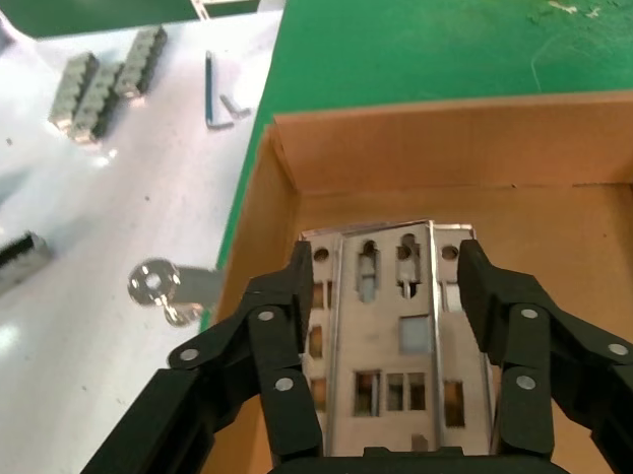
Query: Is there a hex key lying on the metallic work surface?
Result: Yes, a hex key is lying on the metallic surface.
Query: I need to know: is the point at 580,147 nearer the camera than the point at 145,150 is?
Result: Yes
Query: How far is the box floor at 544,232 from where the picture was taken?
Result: 8.2 in
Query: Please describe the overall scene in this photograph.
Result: A black two-fingered gripper is positioned around a silver metal part with several cut-outs, above an open cardboard box. The box stands on a green surface beside a shiny metallic worktop. Several small metal parts and an L-shaped tool lie on the worktop.
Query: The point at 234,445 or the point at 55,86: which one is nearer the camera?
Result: The point at 234,445
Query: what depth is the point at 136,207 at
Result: 17.2 in
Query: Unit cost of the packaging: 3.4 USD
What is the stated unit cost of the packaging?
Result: 3.4 USD
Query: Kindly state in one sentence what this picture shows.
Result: The picture shows a black gripper at a silver metal part with cut-outs over an open cardboard box, next to a work surface holding assorted metal pieces.
